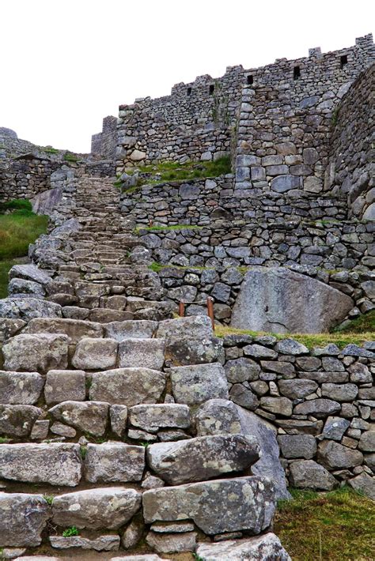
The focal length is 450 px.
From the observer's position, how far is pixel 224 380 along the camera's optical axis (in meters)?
3.71

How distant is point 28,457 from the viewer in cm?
282

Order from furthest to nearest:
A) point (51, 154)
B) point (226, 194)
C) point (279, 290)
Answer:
point (51, 154) > point (226, 194) > point (279, 290)

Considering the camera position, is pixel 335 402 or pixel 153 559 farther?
pixel 335 402

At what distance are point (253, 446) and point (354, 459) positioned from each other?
12.0ft

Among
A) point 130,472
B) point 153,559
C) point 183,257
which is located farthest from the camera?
point 183,257

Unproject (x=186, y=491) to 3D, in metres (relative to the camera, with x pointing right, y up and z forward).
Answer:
(-0.01, -1.24, 2.64)

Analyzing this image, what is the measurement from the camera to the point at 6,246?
10680 mm

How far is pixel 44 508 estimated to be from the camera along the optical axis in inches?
101

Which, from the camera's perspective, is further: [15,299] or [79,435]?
[15,299]

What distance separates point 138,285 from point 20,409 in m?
3.33

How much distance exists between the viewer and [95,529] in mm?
2555

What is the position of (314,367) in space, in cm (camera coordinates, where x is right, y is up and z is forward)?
(174, -119, 616)

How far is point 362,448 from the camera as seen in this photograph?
19.3 feet

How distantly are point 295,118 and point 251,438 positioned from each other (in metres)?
12.6

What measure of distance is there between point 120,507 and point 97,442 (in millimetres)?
601

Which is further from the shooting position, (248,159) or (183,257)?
(248,159)

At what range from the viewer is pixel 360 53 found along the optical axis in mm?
18547

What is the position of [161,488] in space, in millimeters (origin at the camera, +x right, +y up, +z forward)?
(-154, -1246, 2689)

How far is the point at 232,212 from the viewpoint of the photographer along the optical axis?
11164 millimetres

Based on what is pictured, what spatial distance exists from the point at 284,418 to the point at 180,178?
9.83m

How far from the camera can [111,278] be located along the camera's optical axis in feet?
21.5

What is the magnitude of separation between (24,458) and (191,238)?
26.1ft
